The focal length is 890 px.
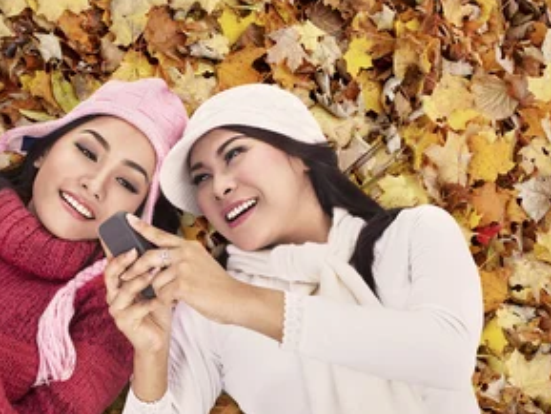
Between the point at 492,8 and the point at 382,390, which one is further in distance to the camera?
the point at 492,8

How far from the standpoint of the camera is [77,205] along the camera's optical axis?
1579 mm

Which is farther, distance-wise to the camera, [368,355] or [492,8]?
[492,8]

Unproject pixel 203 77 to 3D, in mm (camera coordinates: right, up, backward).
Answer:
(-143, 255, -1742)

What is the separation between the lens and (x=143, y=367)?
5.10 ft

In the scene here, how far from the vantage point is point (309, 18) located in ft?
5.85

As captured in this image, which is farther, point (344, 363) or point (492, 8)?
point (492, 8)

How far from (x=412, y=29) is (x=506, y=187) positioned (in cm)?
36

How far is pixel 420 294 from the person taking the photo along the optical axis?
1.58 metres

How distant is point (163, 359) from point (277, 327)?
0.70 ft

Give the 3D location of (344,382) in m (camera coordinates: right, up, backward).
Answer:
(0.11, -0.29, -1.53)

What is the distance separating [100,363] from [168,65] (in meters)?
0.59

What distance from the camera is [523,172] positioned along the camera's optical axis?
1801 mm

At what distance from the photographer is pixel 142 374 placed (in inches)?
61.4

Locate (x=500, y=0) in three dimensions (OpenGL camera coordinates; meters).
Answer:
(0.45, 0.41, -1.83)

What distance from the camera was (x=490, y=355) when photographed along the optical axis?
68.0 inches

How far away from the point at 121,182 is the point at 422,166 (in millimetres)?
579

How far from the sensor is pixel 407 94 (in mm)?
1778

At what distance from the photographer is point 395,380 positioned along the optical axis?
5.05 ft

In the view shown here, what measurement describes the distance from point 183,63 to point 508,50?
0.65m

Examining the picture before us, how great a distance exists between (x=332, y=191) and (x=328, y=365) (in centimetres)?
32
